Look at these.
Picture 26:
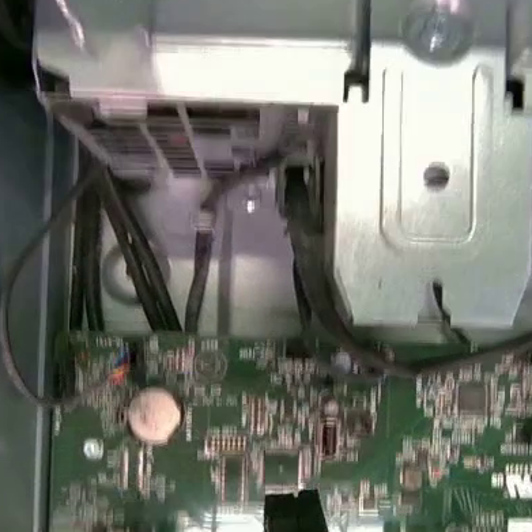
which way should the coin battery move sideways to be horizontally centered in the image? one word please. right
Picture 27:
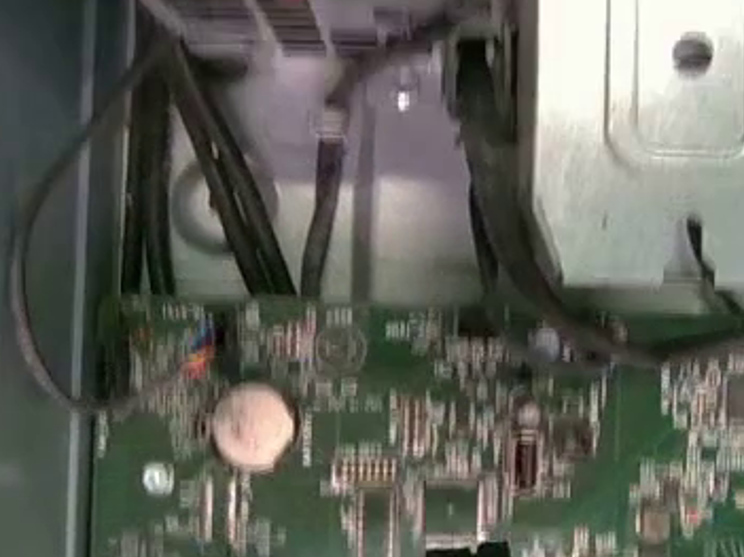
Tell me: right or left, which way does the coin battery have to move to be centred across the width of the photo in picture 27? right
